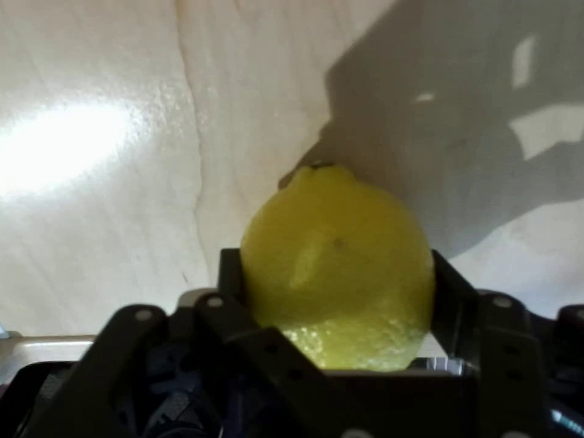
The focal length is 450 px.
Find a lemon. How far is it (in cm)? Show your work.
Pixel: (336, 259)
Edge pixels: (258, 211), (426, 332)
Span in pixels = √((426 − 258)² + (332 − 211)²) = 207 px
True span ≈ 6.4 cm
Depth = focal length × true span ÷ span in pixels = 450 × 6.4 ÷ 207 = 13.9 cm
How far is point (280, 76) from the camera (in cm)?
14.5
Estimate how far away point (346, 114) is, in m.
0.150
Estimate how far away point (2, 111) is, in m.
0.166
